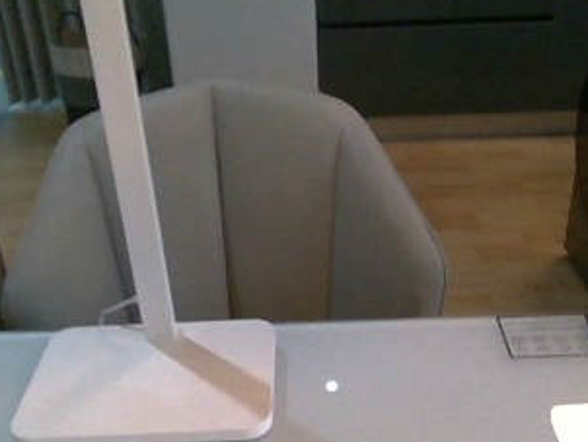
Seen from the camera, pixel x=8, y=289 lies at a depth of 87 centimeters.
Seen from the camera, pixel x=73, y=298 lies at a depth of 89 centimeters.
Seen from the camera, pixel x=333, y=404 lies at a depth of 68 centimeters.
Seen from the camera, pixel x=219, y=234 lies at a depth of 101 centimeters.
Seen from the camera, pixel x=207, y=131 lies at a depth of 99 centimeters.
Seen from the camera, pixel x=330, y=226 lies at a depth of 97 centimeters.
